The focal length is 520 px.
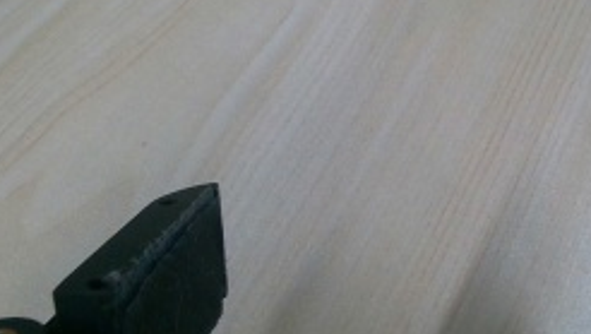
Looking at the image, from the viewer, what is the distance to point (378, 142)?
0.143 m

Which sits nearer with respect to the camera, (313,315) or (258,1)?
(313,315)

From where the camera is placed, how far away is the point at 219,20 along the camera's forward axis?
0.164 meters

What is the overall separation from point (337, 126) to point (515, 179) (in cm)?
5.1

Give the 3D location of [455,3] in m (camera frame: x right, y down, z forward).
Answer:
(0.051, -0.052, 0.161)

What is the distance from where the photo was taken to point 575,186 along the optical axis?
132 mm

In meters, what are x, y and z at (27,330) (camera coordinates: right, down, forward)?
(-0.032, 0.020, 0.068)

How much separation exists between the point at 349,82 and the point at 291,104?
0.018 metres

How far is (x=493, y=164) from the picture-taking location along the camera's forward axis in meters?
0.137

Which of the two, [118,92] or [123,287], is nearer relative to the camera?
[123,287]

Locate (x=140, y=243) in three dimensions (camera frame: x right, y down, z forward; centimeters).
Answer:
(-2.1, 1.1, 7.6)

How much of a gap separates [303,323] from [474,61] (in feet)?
0.296

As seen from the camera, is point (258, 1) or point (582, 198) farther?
point (258, 1)

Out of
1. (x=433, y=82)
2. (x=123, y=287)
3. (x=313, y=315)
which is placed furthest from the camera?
(x=433, y=82)

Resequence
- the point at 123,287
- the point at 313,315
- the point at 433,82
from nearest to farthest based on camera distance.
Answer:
the point at 123,287 → the point at 313,315 → the point at 433,82

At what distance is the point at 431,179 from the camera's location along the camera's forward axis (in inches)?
5.39

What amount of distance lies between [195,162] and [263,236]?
28 millimetres

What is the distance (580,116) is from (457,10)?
50 millimetres

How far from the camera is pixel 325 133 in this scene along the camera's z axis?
0.145 meters

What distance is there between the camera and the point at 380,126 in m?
0.145

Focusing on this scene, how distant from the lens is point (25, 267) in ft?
0.448

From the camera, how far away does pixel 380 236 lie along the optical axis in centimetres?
13.2

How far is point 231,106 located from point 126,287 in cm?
8.9
